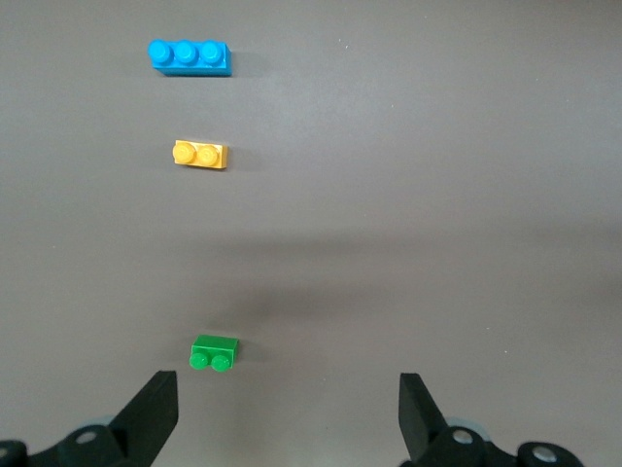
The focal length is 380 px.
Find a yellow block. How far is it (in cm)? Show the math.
Position in the image: (189, 153)
Edge pixels: (172, 151), (227, 158)
Size in the image = sqrt((227 - 172)^2 + (158 - 151)^2) = 55 px
Actual size: about 7.1 cm
Depth = focal length * actual size / size in the image = 380 * 7.1 / 55 = 49.1 cm
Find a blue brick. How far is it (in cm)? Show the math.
Position in the image: (185, 57)
Edge pixels: (150, 57), (230, 57)
Size in the image = 230 - 150 = 80 px
Actual size: about 9.8 cm
Depth = focal length * actual size / size in the image = 380 * 9.8 / 80 = 46.6 cm
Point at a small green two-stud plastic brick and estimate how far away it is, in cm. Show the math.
Position in the image: (212, 350)
Edge pixels: (191, 351), (236, 356)
Size in the image = sqrt((236 - 191)^2 + (356 - 351)^2) = 45 px
Actual size: about 6.6 cm
Depth = focal length * actual size / size in the image = 380 * 6.6 / 45 = 55.7 cm
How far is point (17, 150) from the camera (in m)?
0.53
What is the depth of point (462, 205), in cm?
56.3
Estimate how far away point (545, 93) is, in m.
0.54
